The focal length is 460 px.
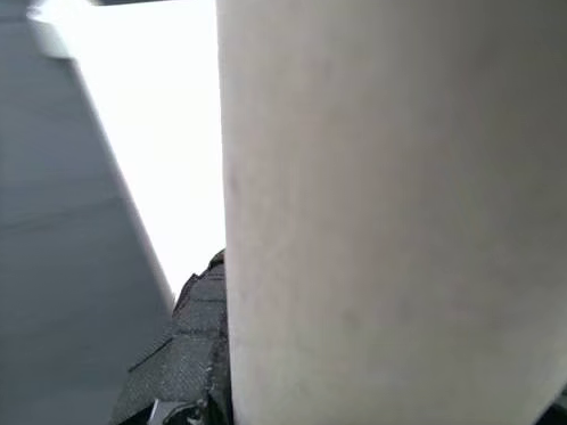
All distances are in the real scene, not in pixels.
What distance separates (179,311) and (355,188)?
0.03 meters

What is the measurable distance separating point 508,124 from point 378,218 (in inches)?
0.77

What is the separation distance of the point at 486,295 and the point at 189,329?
4.1 centimetres

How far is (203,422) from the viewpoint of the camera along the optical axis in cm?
5.9

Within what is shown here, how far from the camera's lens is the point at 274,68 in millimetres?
53

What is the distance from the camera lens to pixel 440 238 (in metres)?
0.06

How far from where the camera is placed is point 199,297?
0.241ft

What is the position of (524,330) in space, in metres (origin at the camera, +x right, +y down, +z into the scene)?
(0.031, 0.015, 0.059)

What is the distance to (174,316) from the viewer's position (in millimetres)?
73

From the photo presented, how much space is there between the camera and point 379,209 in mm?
61

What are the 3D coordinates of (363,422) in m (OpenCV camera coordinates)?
(0.010, 0.026, 0.057)

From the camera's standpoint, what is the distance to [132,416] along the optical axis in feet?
0.20

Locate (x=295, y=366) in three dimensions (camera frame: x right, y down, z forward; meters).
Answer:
(0.002, 0.019, 0.056)

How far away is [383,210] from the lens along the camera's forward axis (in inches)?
2.42

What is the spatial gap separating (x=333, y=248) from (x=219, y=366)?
0.02 meters

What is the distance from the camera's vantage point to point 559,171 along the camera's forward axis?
0.05m
